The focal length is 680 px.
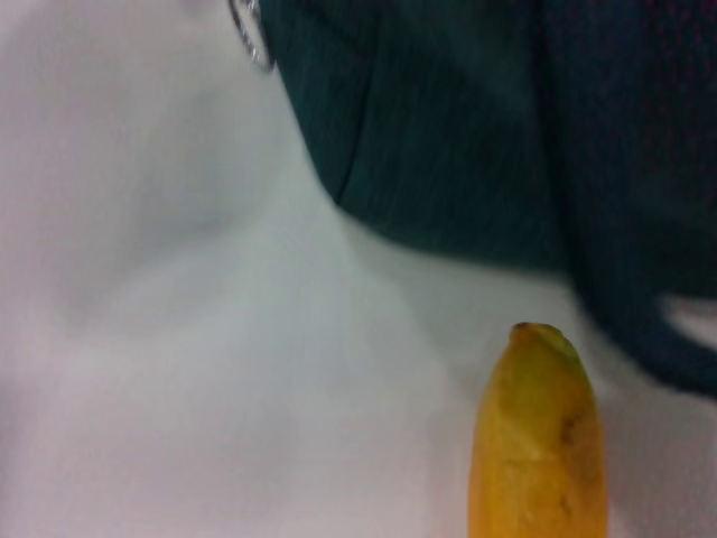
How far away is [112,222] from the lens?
267mm

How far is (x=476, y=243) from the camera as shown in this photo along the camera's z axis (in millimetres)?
229

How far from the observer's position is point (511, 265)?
244mm

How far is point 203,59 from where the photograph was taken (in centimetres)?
29.4

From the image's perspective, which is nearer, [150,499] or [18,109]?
[150,499]

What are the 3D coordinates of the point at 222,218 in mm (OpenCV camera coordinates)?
(-56, -21, 267)

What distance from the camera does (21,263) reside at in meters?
0.261

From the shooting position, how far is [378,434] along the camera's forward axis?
0.237m

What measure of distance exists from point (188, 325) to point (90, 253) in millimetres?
50

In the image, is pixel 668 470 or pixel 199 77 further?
pixel 199 77

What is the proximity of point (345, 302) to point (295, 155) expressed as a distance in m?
0.067

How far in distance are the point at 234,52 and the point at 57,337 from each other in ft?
0.456

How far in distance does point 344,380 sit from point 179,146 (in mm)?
119

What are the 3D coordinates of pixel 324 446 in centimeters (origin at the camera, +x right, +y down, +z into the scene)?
(-1.4, 6.1, 23.5)

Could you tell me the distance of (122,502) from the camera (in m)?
0.229

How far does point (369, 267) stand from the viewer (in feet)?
0.851
